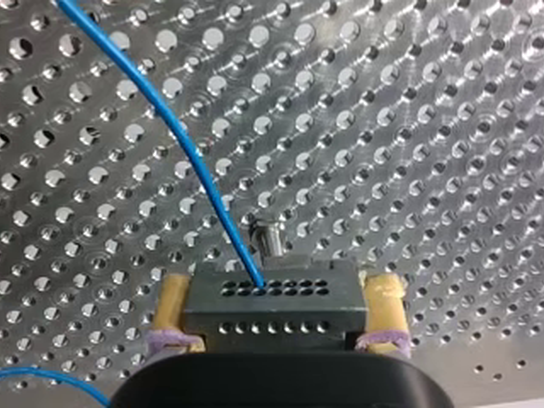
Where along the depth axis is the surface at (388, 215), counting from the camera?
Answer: About 28 centimetres
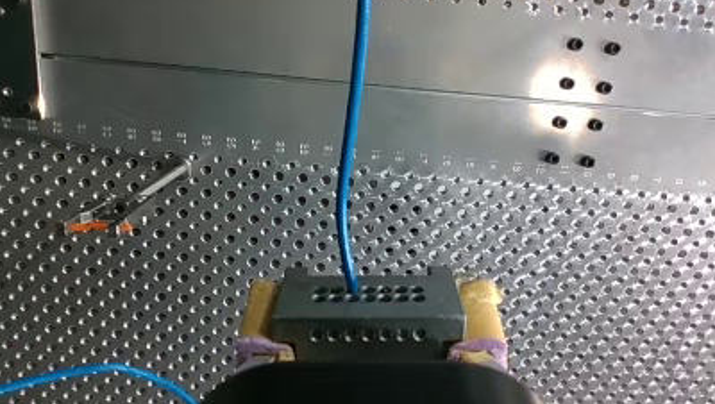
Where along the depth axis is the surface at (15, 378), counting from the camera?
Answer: About 51 centimetres
